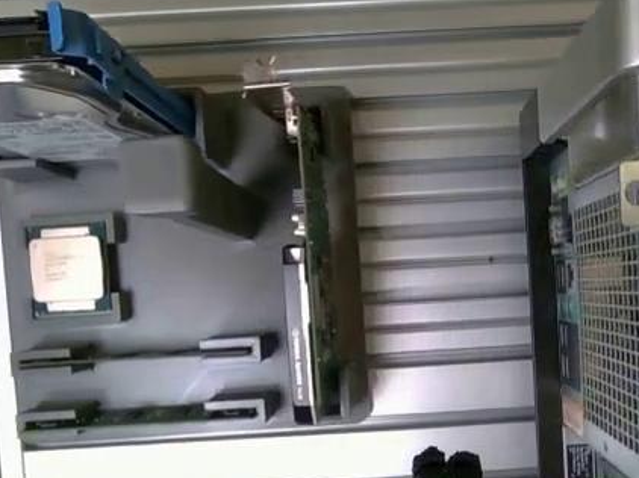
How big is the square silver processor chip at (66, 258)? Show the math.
Physical size ≈ 4.9 cm
Edges: (65, 227), (69, 310)
Size in pixels = √((69 − 65)² + (310 − 227)²) = 83 px
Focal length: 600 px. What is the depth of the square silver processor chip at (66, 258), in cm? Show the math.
Distance = focal length × physical size ÷ size in pixels = 600 × 4.9 ÷ 83 = 35.4 cm
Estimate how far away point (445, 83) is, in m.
0.367
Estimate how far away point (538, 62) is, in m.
0.365
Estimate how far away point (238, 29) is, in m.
0.366
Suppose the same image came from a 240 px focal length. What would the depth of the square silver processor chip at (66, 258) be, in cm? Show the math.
Distance = focal length × physical size ÷ size in pixels = 240 × 4.9 ÷ 83 = 14.2 cm
